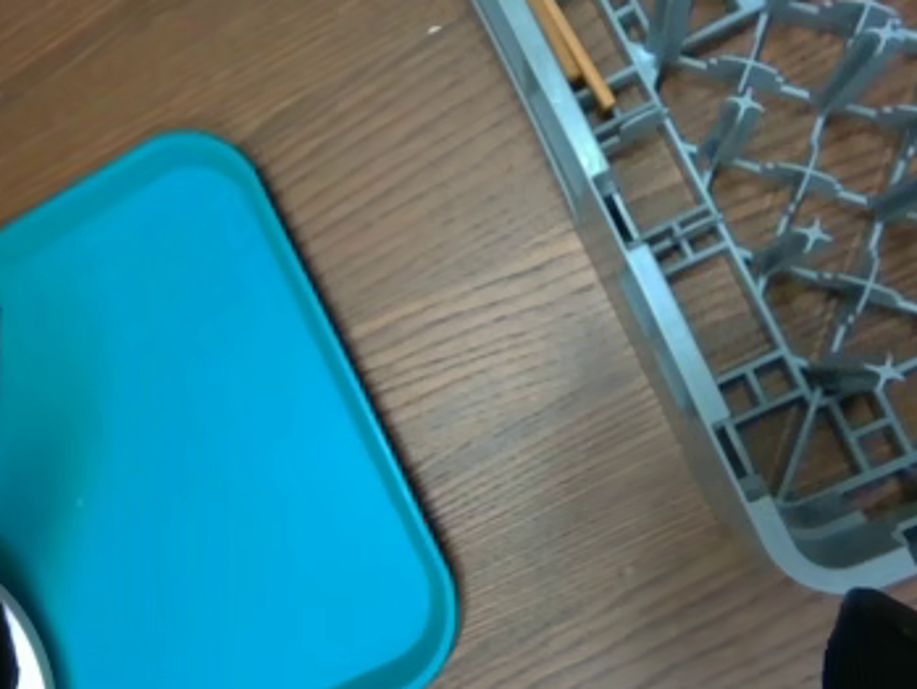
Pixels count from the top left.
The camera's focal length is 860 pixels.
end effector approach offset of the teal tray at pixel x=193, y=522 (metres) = 0.282
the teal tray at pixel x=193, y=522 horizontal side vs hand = left
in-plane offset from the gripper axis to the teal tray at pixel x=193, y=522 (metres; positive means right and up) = -0.116, -0.205
